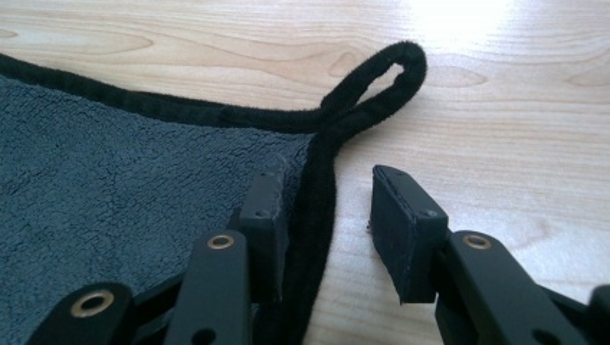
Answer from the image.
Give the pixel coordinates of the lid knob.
No lid knob visible
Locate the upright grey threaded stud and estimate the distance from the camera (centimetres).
No upright grey threaded stud visible
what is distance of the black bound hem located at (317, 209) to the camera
Roughly 9.6 centimetres
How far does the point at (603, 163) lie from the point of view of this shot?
Roughly 10.6 centimetres
